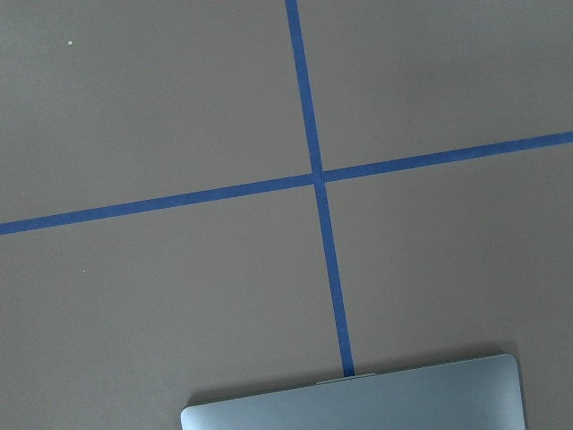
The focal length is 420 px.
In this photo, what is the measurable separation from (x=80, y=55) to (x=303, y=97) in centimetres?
20.1

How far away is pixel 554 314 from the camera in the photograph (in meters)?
0.381

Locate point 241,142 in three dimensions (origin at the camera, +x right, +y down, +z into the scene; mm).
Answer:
(-40, -66, 371)

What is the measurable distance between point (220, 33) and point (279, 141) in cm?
10.7

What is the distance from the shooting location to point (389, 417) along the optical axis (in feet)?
1.244

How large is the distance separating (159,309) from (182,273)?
1.56 inches

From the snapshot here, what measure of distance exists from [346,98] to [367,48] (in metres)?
0.047

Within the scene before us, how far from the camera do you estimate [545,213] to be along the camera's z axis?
0.374 metres

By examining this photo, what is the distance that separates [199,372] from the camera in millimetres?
386

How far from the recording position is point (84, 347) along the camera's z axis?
38.6cm

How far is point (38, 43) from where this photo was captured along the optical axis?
366 mm

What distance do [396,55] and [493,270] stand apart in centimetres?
21.2

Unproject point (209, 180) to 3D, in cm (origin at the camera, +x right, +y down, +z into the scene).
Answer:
(-7.0, -3.3, 37.4)

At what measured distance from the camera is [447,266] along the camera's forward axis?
14.89 inches

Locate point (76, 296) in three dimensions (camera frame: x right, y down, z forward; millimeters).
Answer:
(-193, 73, 382)

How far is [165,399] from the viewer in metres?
0.388

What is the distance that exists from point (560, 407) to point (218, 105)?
421 mm

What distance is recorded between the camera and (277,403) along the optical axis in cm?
37.9
